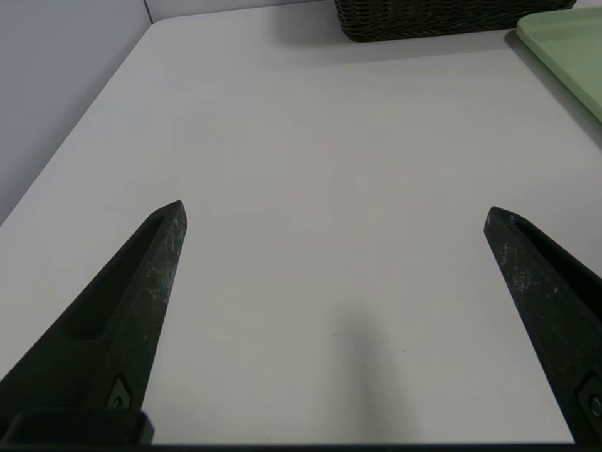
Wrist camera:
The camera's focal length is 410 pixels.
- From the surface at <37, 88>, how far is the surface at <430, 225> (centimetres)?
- approximately 34.6 centimetres
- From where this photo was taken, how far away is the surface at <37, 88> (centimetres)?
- approximately 35.0 centimetres
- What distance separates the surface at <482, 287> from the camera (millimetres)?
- approximately 204 millimetres
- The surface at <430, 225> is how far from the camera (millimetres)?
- approximately 238 millimetres
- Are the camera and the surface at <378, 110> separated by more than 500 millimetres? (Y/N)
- N
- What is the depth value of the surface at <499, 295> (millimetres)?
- approximately 199 millimetres
